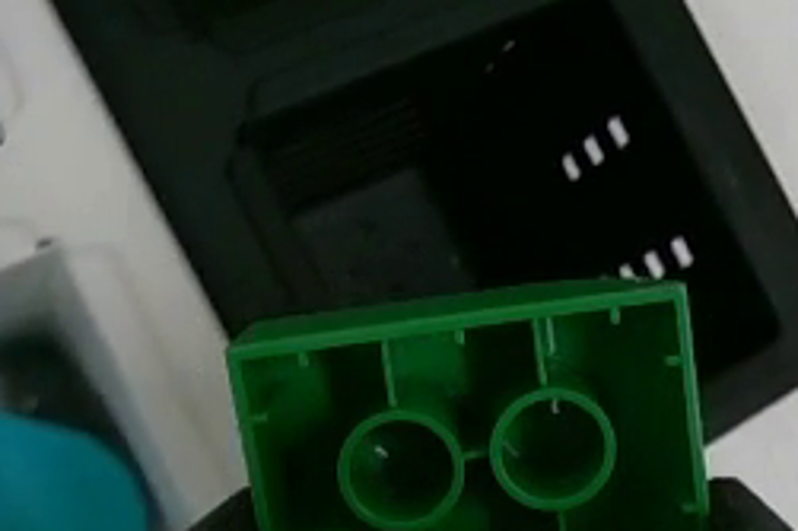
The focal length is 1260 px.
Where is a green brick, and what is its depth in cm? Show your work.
Pixel: (475, 453)
Edges: (253, 484), (697, 421)
Size in pixels = √((697 - 253)² + (484 - 421)²) = 448 px
Real size ≈ 4.7 cm
Depth = focal length · real size / size in pixels = 1260 · 4.7 / 448 = 13.2 cm
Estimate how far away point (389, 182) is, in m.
0.328
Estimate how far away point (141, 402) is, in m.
0.194
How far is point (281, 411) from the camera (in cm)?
13.5
